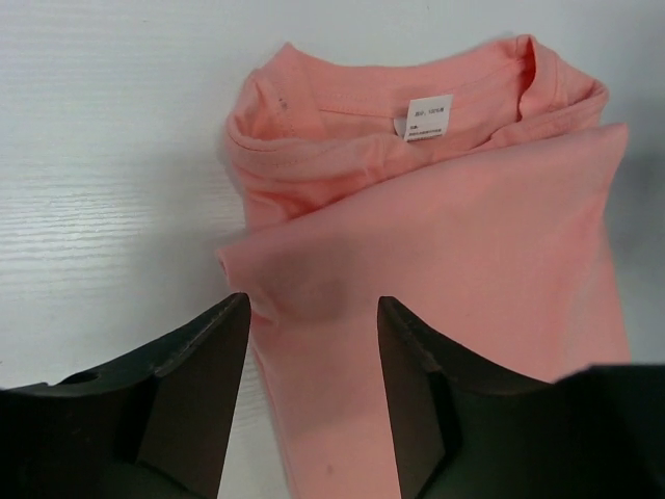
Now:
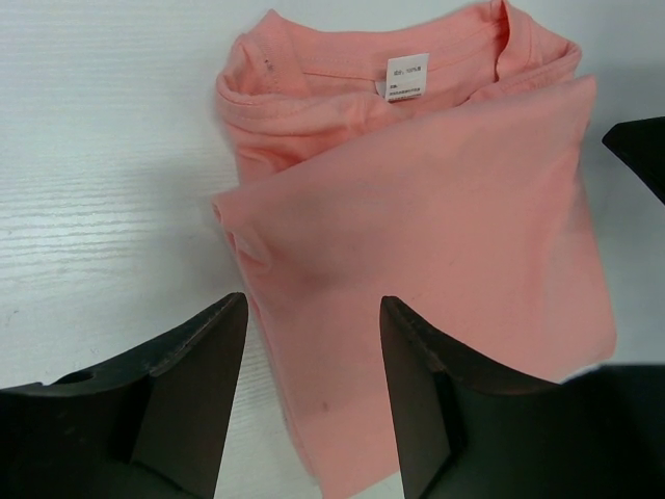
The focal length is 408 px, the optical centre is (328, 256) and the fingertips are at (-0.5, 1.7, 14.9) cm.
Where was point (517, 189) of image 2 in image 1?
[538, 235]
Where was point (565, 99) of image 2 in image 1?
[594, 147]
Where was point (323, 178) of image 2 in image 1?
[337, 229]
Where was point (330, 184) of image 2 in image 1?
[345, 234]
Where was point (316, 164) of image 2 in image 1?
[330, 214]
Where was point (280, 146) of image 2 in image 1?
[292, 191]
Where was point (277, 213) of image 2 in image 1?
[287, 265]
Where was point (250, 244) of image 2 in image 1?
[257, 300]
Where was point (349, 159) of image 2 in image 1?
[366, 208]
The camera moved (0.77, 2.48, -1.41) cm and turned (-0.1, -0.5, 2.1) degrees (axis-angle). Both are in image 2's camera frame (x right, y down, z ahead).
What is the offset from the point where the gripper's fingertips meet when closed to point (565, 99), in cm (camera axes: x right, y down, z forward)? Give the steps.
Same point in image 1: (594, 147)
Lens distortion: small
Corrected for the turn = (594, 147) rotated by (0.1, 0.5, -2.1) degrees = (595, 136)
Shift in y = 136 - 99 = 37 px
Pixels from centre = 136 - 256 = -120 px
Depth = (focal length * move down - pixels from centre * move ahead) / shift = (408 * 2.48 - (-120) * (-1.41)) / 37 = (1011.84 - 169.2) / 37 = 842.64 / 37 = 22.8 cm
Right of the camera ≈ 13.5 cm
Down from the camera ≈ -8.9 cm
From the fingertips = (right, down, depth) - fingertips = (13.5, -8.9, 22.8) - (-0.5, 1.7, 14.9) = (14.0, -10.6, 7.9) cm
Between the fingers? no
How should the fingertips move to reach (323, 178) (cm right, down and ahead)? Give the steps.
Same point in image 1: (337, 229)
Lens distortion: small
Corrected for the turn = (337, 229) rotated by (0.1, 0.5, -2.1) degrees = (340, 228)
Shift in y = 228 - 178 = 50 px
Pixels from centre = 228 - 256 = -28 px
Depth = (focal length * move down - pixels from centre * move ahead) / shift = (408 * 2.48 - (-28) * (-1.41)) / 50 = (1011.84 - 39.48) / 50 = 972.36 / 50 = 19.4 cm
Right of the camera = (x - centre x) * depth / focal length = (323 - 328) * 19.4 / 408 = -0.2 cm
Down from the camera = (y - centre y) * depth / focal length = (178 - 256) * 19.4 / 408 = -3.7 cm
From the fingertips = (right, down, depth) - fingertips = (-0.2, -3.7, 19.4) - (-0.5, 1.7, 14.9) = (0.3, -5.4, 4.5) cm
Between the fingers? no
